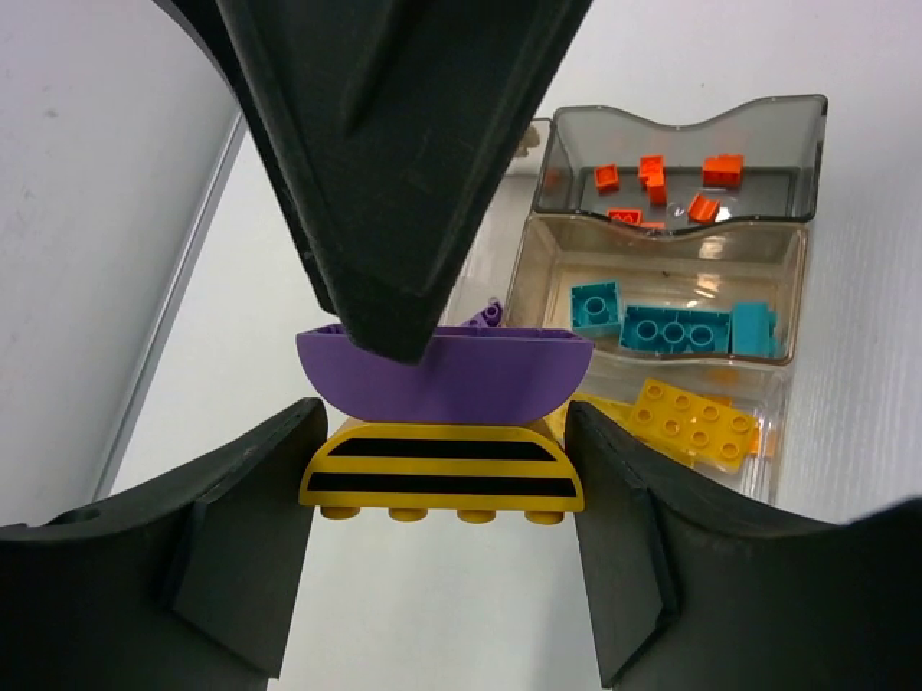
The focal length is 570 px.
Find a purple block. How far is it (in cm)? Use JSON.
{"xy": [479, 375], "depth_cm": 11.9}
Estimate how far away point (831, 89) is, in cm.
37.3
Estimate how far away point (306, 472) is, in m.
0.124
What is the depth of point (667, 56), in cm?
42.9
